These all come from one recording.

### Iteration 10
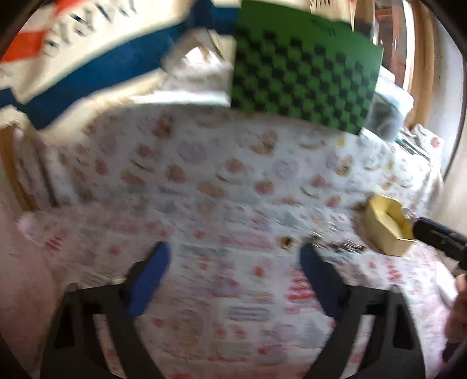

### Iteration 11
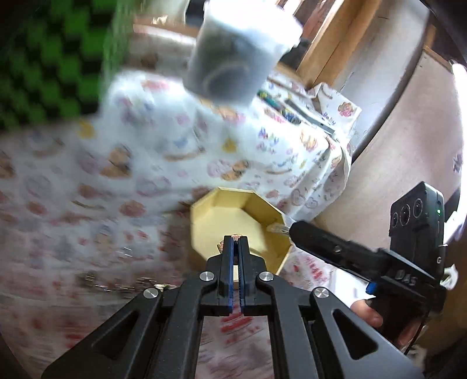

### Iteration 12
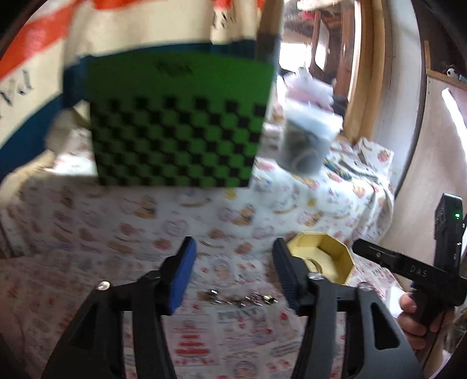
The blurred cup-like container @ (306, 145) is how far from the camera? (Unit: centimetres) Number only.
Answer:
22.9
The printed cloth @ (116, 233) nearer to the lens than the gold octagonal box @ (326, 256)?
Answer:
Yes
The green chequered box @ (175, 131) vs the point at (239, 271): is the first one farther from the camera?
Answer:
No
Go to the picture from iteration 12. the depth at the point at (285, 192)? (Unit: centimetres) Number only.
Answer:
24.2
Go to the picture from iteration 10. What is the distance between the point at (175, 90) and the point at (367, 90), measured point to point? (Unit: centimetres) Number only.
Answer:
27.1
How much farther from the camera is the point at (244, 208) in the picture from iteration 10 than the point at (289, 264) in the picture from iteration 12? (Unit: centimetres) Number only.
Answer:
17.1
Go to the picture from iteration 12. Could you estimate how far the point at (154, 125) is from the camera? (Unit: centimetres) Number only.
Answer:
13.7
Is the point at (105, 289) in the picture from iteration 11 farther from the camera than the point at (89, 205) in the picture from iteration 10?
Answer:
No
